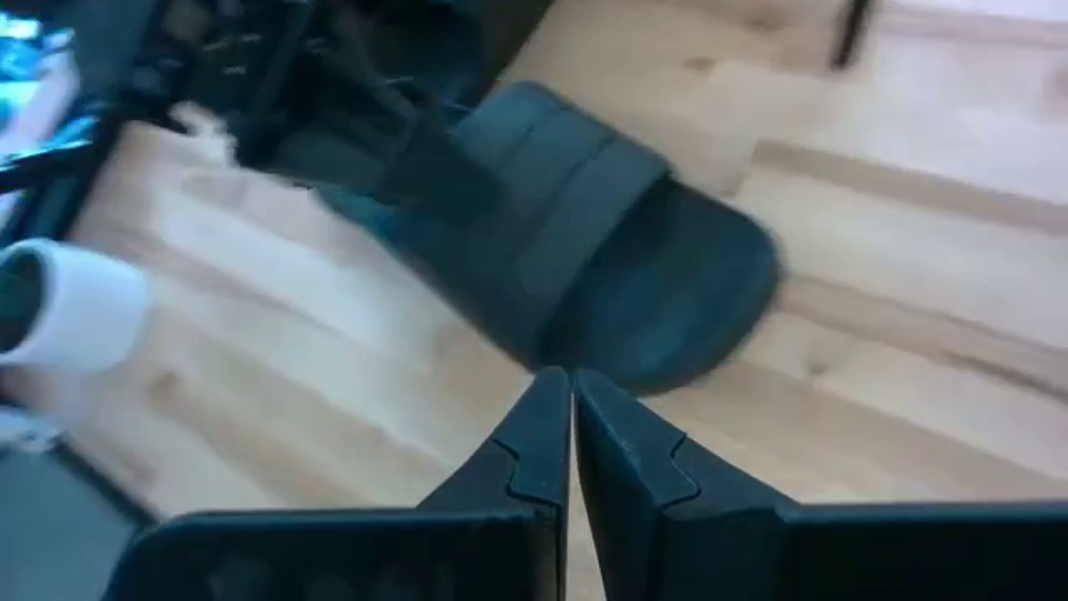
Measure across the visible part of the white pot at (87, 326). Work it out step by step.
True size: about 9.7 cm
Edge pixels: (74, 247), (74, 369)
Size in the image = 369 - 247 = 122 px
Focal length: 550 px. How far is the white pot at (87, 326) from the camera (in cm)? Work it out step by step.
Distance = focal length * true size / size in the image = 550 * 9.7 / 122 = 43.7 cm
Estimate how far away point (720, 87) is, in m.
0.346
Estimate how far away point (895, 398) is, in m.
0.276
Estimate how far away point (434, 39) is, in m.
0.394
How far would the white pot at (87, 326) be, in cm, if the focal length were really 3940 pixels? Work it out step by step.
Distance = focal length * true size / size in the image = 3940 * 9.7 / 122 = 313.3 cm
